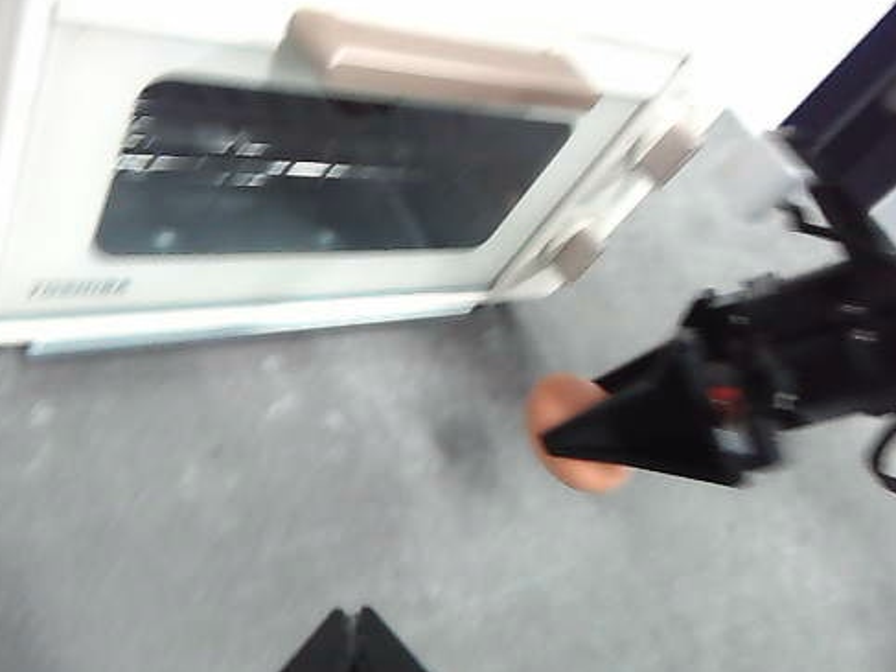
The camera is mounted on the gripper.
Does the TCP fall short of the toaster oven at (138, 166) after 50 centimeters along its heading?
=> no
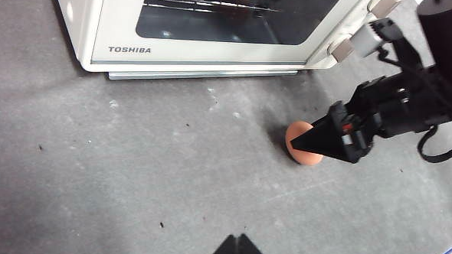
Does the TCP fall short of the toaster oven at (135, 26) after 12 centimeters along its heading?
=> yes
